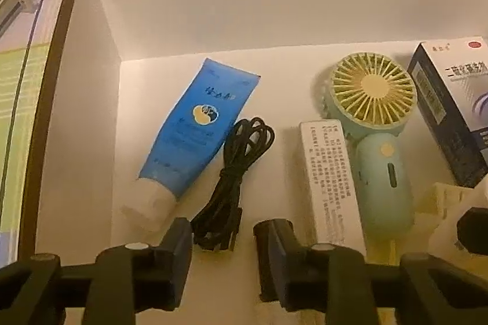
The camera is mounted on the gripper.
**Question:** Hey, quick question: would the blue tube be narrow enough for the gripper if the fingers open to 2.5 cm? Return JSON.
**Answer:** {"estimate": false}

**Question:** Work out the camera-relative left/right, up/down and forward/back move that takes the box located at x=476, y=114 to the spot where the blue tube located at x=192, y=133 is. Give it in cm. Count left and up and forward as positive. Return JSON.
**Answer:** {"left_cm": 18.9, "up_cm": -1.2, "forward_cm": 3.2}

